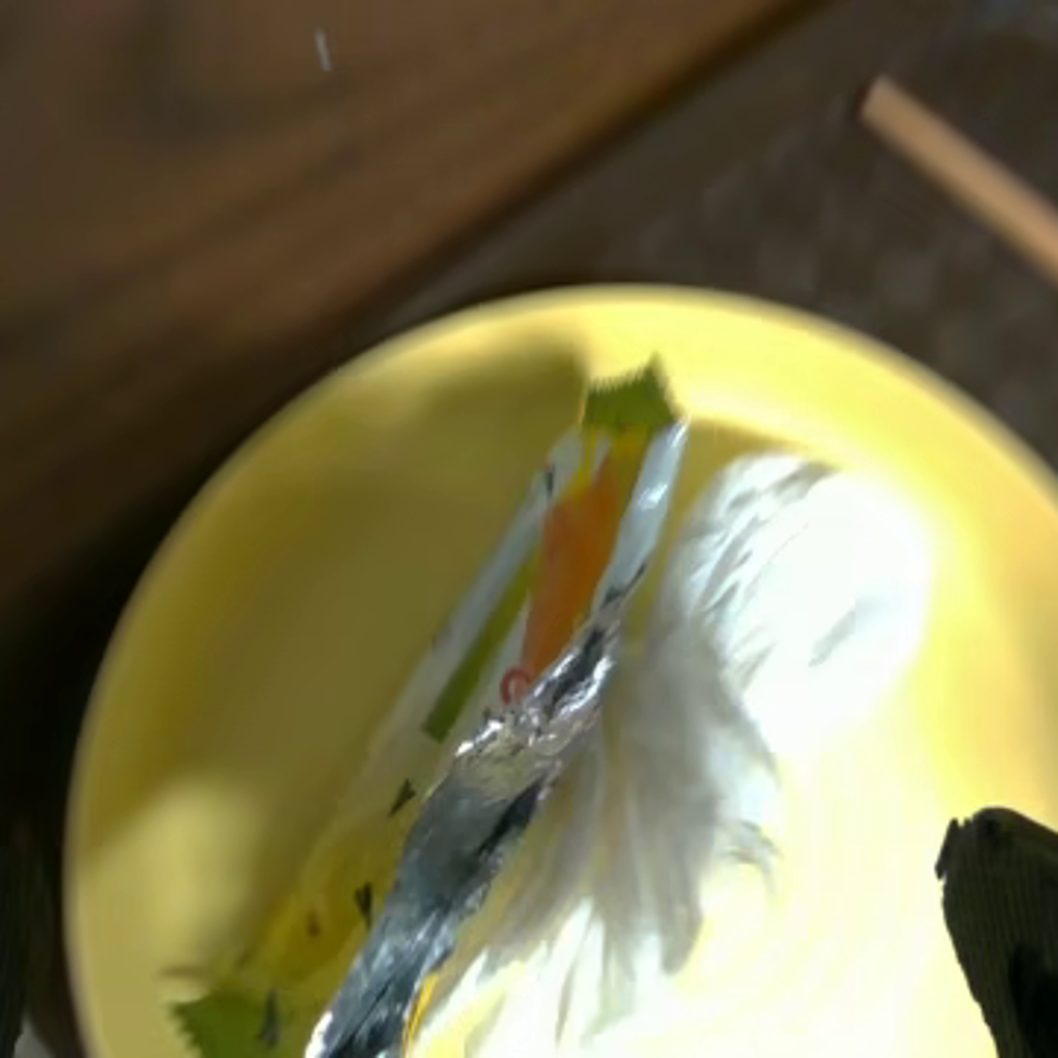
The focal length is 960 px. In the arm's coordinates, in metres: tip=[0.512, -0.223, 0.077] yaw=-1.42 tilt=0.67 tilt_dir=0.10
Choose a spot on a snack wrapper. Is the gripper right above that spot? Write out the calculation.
Snack wrapper: at (324, 985)
Going straight down, the gripper lands at: (467, 836)
Offset right in the picture ≈ -0.019 m
Offset up in the picture ≈ -0.020 m
Picture right, in the arm's axes = (cos(yaw), sin(yaw)) = (cos(-1.42), sin(-1.42)) = (0.150, -0.989)
Picture up, in the arm's axes = (-sin(yaw), cos(yaw)) = (0.989, 0.150)
Move = offset right × picture right + offset up × picture up = -0.019 × (0.150, -0.989) + (-0.020) × (0.989, 0.150) = (-0.023, 0.016) m
Goal = tip + move = (0.512, -0.223) + (-0.023, 0.016) = (0.489, -0.207) m
Distance to move = √((-0.023)² + 0.016²) = 0.028 m
Lined up (within 0.02 m)? 0.028 ≥ 0.02, so no
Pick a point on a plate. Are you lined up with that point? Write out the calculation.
Plate: at (324, 548)
Going straight down, the gripper lands at: (467, 836)
Offset right in the picture ≈ -0.025 m
Offset up in the picture ≈ 0.046 m
Picture right, in the arm's axes = (cos(yaw), sin(yaw)) = (cos(-1.42), sin(-1.42)) = (0.150, -0.989)
Picture up, in the arm's axes = (-sin(yaw), cos(yaw)) = (0.989, 0.150)
Move = offset right × picture right + offset up × picture up = -0.025 × (0.150, -0.989) + 0.046 × (0.989, 0.150) = (0.042, 0.032) m
Goal = tip + move = (0.512, -0.223) + (0.042, 0.032) = (0.554, -0.191) m
Distance to move = √(0.042² + 0.032²) = 0.053 m
Lined up (within 0.02 m)? 0.053 ≥ 0.02, so no
